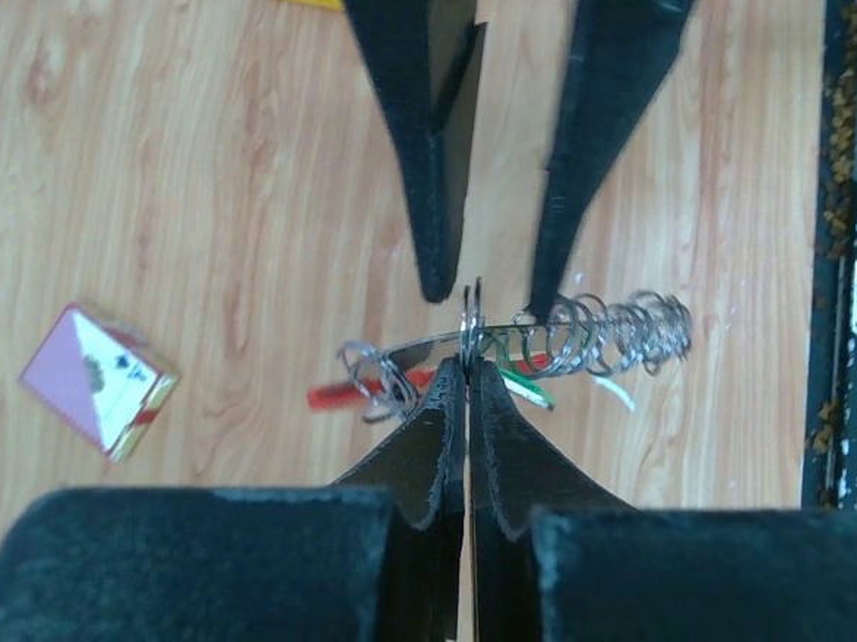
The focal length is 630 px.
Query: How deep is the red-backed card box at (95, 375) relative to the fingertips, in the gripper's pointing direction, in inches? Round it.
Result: 6 inches
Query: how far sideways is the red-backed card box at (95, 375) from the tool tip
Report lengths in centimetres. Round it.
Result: 25 centimetres to the left
